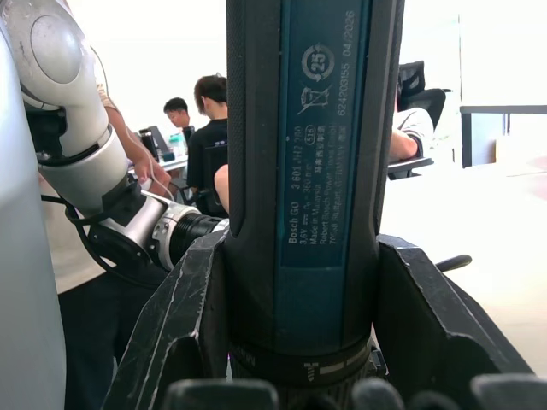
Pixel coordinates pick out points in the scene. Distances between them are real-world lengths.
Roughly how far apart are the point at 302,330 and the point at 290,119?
0.046 metres

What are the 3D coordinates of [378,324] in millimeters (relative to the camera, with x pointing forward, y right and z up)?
(80, 25, -29)

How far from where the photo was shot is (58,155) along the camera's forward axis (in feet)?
0.814

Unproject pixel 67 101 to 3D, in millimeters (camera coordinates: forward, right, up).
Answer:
(222, -139, 68)

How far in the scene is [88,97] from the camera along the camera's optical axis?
23.6 centimetres

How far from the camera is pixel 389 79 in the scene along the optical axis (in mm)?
63

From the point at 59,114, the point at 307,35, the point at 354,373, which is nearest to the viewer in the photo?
the point at 307,35

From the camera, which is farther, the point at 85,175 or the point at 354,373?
the point at 85,175

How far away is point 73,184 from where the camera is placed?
27.3 cm

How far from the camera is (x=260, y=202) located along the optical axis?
0.220 ft

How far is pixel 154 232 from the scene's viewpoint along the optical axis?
31.2 centimetres

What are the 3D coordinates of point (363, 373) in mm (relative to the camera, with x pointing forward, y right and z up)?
(85, 23, -44)

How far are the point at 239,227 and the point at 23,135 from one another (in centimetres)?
16.6

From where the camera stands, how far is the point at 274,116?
0.203ft

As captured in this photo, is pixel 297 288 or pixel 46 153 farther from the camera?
pixel 46 153

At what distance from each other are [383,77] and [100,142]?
261 mm

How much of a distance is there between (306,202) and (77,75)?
0.223 metres

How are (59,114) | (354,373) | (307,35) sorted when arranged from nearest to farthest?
1. (307,35)
2. (354,373)
3. (59,114)

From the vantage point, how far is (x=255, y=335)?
0.077m

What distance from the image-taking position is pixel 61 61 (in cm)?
20.8

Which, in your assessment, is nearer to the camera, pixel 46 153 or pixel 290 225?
pixel 290 225
